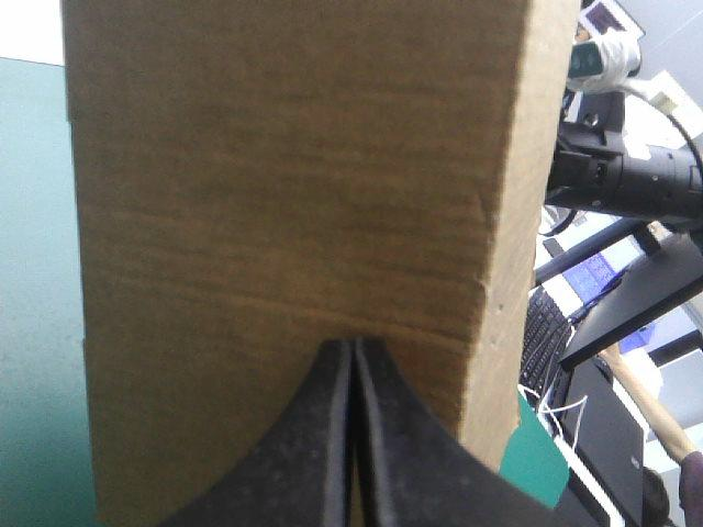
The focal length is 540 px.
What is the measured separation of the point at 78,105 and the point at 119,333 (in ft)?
0.19

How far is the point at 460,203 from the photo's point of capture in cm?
10.6

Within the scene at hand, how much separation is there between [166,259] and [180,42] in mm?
50

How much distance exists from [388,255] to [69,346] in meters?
0.40

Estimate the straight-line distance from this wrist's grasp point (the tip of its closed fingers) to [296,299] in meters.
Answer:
0.02

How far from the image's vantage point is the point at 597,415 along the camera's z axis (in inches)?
41.38

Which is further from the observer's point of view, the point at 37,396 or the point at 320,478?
the point at 37,396

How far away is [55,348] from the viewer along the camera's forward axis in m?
0.43

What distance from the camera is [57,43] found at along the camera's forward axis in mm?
634

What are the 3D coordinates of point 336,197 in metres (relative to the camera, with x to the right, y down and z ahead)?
(-0.002, -0.008, 0.113)

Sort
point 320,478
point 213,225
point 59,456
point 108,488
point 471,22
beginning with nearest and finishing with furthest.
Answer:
point 320,478 → point 471,22 → point 213,225 → point 108,488 → point 59,456

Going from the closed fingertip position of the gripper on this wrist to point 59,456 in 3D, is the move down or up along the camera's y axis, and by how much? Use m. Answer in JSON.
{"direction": "down", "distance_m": 0.123}

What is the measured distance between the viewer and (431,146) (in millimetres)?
105

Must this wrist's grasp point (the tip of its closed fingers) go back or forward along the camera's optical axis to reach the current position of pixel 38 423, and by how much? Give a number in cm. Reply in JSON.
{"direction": "forward", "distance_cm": 26.9}

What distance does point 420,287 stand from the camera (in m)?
0.11

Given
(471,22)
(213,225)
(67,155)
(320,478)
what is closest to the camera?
(320,478)

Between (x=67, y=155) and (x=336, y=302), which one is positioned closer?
(x=336, y=302)

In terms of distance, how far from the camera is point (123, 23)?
0.12m

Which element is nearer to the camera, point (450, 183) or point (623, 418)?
point (450, 183)

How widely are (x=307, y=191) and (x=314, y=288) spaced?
2.2 cm

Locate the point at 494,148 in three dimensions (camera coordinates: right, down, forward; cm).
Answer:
(2.7, -1.6, 10.1)

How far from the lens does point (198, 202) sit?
0.410 feet

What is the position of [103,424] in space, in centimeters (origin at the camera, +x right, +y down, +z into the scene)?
(-7.0, 5.4, 15.8)

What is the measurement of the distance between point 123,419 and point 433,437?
0.358ft

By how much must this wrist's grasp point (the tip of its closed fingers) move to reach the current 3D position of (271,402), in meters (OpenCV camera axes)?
(-0.020, 0.009, 0.013)

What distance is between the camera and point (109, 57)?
12.2 centimetres
